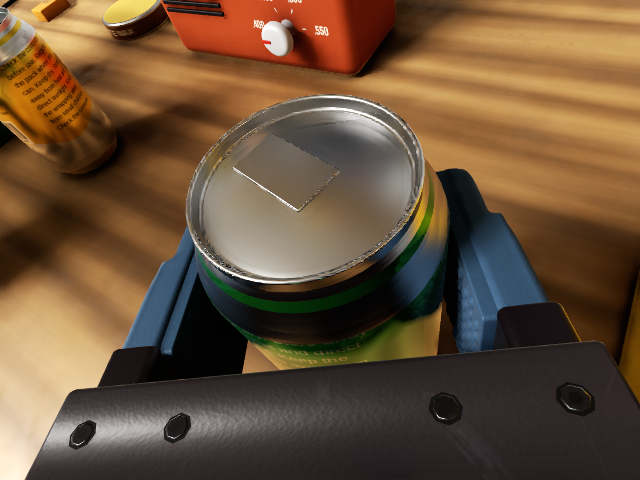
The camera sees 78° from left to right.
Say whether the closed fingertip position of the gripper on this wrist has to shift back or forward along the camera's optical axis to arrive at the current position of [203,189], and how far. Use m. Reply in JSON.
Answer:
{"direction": "back", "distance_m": 0.036}

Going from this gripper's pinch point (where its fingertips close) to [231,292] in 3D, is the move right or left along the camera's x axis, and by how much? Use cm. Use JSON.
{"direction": "left", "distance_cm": 2.3}

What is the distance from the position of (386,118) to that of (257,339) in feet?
0.195

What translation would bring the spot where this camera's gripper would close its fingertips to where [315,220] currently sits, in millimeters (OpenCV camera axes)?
(-5, -2, -49)

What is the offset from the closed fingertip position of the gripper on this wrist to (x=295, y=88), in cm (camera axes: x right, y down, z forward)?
(-2.7, -13.7, 22.8)

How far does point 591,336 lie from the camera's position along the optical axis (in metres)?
0.194

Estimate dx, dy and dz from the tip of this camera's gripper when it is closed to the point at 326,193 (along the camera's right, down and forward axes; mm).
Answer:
(-3, -8, -46)

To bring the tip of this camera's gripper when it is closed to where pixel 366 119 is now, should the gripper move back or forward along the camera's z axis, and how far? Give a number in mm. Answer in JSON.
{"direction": "back", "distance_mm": 35}

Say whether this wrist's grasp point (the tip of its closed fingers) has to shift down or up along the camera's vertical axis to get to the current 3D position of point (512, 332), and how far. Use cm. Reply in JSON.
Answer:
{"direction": "down", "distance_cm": 1.8}

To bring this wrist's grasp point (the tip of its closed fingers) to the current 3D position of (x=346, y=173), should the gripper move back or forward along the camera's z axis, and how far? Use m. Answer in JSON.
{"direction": "back", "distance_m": 0.044}

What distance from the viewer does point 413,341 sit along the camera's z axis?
0.334 ft

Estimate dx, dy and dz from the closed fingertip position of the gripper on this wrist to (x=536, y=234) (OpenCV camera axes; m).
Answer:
(0.123, -0.002, 0.099)

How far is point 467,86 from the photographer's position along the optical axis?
0.311 meters

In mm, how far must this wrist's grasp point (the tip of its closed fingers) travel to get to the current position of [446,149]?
183

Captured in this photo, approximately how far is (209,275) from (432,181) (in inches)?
2.12

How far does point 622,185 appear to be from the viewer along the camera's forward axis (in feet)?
0.772

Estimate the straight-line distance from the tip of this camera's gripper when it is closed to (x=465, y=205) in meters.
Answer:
0.046

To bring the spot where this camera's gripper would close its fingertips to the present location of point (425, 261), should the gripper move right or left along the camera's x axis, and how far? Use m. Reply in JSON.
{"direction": "right", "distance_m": 0.018}

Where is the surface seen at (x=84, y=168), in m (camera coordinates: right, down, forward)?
(-0.209, -0.063, 0.348)

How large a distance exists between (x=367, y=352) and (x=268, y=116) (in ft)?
0.212
